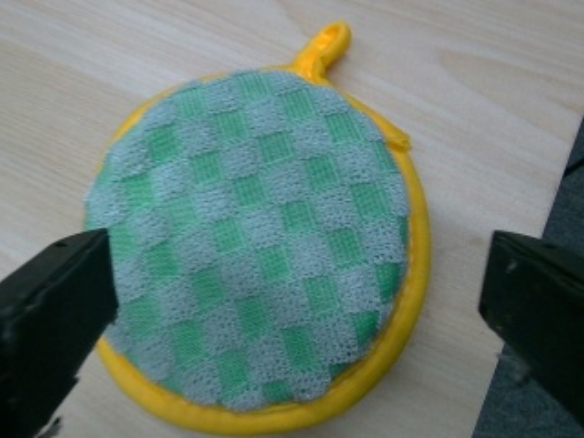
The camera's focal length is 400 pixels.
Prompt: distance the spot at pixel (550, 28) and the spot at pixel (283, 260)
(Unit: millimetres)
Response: 144 mm

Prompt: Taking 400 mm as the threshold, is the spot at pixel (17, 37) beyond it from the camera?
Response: no

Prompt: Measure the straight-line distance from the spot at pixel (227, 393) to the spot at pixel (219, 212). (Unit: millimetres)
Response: 52 mm

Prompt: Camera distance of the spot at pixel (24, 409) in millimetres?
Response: 58 mm

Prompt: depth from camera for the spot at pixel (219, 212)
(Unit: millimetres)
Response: 118 mm

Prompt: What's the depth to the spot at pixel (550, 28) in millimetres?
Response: 164 mm

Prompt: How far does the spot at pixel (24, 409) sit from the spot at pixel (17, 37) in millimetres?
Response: 178 mm

